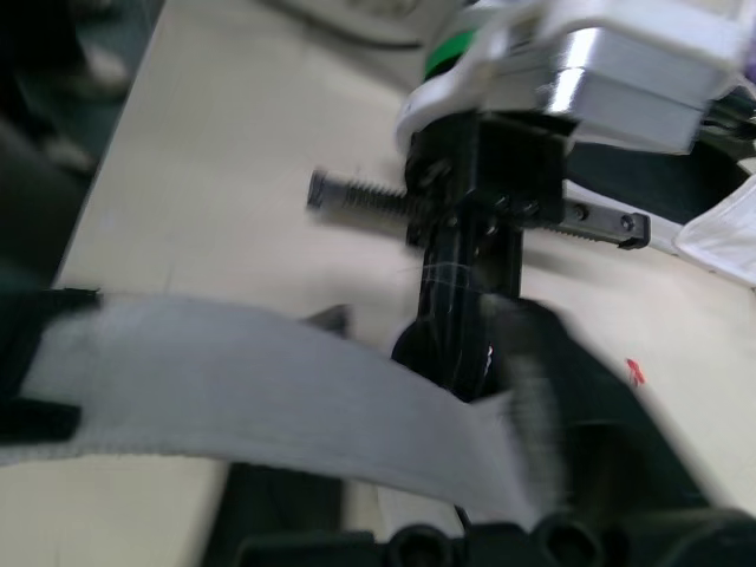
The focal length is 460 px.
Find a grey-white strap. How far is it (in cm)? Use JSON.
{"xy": [167, 375], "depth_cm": 7.0}
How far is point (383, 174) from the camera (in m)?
0.21
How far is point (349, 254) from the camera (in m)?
0.18
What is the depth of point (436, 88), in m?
0.13
